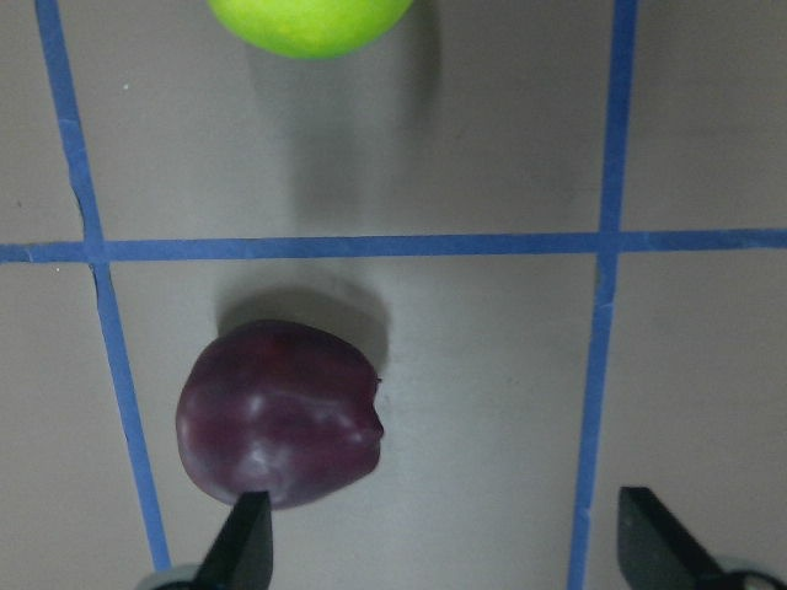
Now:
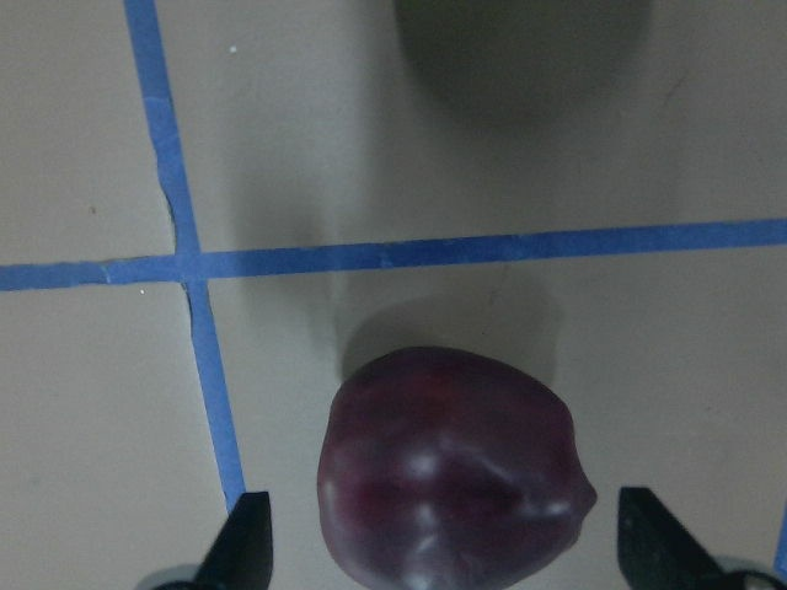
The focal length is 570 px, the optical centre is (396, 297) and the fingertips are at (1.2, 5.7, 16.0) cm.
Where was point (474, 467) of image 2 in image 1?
[290, 406]
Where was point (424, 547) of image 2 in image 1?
[251, 463]
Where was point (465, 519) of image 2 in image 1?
[282, 443]
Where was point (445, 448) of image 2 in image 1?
[269, 391]
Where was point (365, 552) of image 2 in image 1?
[208, 467]
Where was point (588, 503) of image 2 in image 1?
[379, 435]
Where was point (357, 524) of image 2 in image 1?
[201, 446]
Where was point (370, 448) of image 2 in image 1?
[214, 391]
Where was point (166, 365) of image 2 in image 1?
[77, 329]
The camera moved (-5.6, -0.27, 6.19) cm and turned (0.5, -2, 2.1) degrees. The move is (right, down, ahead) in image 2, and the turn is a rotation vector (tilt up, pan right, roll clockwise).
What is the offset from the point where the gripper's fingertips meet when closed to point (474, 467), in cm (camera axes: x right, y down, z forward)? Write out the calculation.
Match in image 1: (290, 406)
Lens distortion: small
With the camera's turn undone = (290, 406) rotated by (-0.5, 2, -2.1) degrees = (314, 414)
Disparity in x = 314 - 474 = -160 px
Pixels from centre = 314 - 396 = -82 px
Depth = (focal length * move right - pixels from centre * move ahead) / disparity = (570 * (-5.6) - (-82) * 6.19) / (-160) = (-3192 - (-507.58)) / (-160) = -2684.42 / (-160) = 16.8 cm
Right of the camera = (x - centre x) * depth / focal length = (474 - 396) * 16.8 / 570 = 2.3 cm
Down from the camera = (y - centre y) * depth / focal length = (467 - 297) * 16.8 / 570 = 5.0 cm
Offset = (right, down, depth) - fingertips = (2.3, 5.0, 16.8) - (1.2, 5.7, 16.0) = (1.1, -0.7, 0.8) cm
Would the fingertips close on that exact spot? maybe
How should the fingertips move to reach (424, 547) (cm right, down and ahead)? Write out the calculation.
Match in image 1: (251, 463)
Lens distortion: small
With the camera's turn undone = (251, 463) rotated by (-0.5, 2, -2.1) degrees = (278, 472)
Disparity in x = 278 - 424 = -146 px
Pixels from centre = 278 - 396 = -118 px
Depth = (focal length * move right - pixels from centre * move ahead) / disparity = (570 * (-5.6) - (-118) * 6.19) / (-146) = (-3192 - (-730.42)) / (-146) = -2461.58 / (-146) = 16.9 cm
Right of the camera = (x - centre x) * depth / focal length = (424 - 396) * 16.9 / 570 = 0.8 cm
Down from the camera = (y - centre y) * depth / focal length = (547 - 297) * 16.9 / 570 = 7.4 cm
Offset = (right, down, depth) - fingertips = (0.8, 7.4, 16.9) - (1.2, 5.7, 16.0) = (-0.4, 1.7, 0.9) cm
Would the fingertips close on that exact spot? maybe
